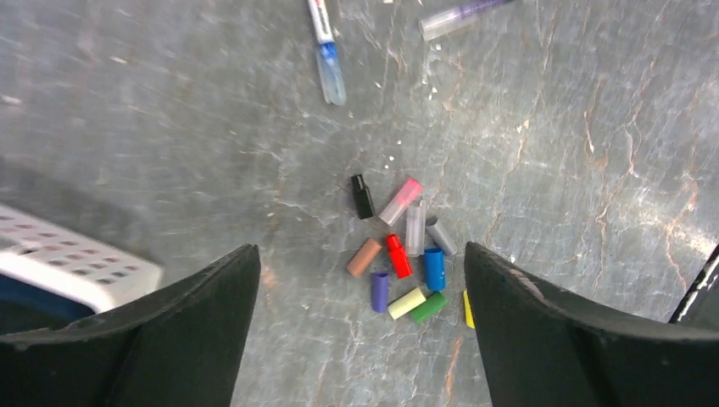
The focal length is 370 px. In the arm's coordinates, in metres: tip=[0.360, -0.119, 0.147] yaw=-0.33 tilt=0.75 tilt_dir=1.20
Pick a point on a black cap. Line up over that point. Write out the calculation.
Black cap: at (360, 191)
Where the gripper would land: (355, 206)
Error right in the image ≈ 0.004 m
Error up in the image ≈ 0.012 m
Image right, in the arm's axes = (cos(yaw), sin(yaw)) = (cos(-0.33), sin(-0.33)) = (0.946, -0.324)
Image up, in the arm's axes = (-sin(yaw), cos(yaw)) = (0.324, 0.946)
Move = error right × image right + error up × image up = 0.004 × (0.946, -0.324) + 0.012 × (0.324, 0.946) = (0.008, 0.010) m
New position = tip + move = (0.360, -0.119) + (0.008, 0.010) = (0.368, -0.109) m
Length of the move = √(0.008² + 0.010²) = 0.013 m
Lined up before moving (within 0.02 m)? 0.013 < 0.02, so yes
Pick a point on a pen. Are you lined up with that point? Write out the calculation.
Pen: at (328, 61)
Where the gripper would land: (355, 206)
Error right in the image ≈ -0.019 m
Error up in the image ≈ 0.108 m
Image right, in the arm's axes = (cos(yaw), sin(yaw)) = (cos(-0.33), sin(-0.33)) = (0.946, -0.324)
Image up, in the arm's axes = (-sin(yaw), cos(yaw)) = (0.324, 0.946)
Move = error right × image right + error up × image up = -0.019 × (0.946, -0.324) + 0.108 × (0.324, 0.946) = (0.017, 0.108) m
New position = tip + move = (0.360, -0.119) + (0.017, 0.108) = (0.377, -0.011) m
Length of the move = √(0.017² + 0.108²) = 0.109 m
Lined up (within 0.02 m)? 0.109 ≥ 0.02, so no
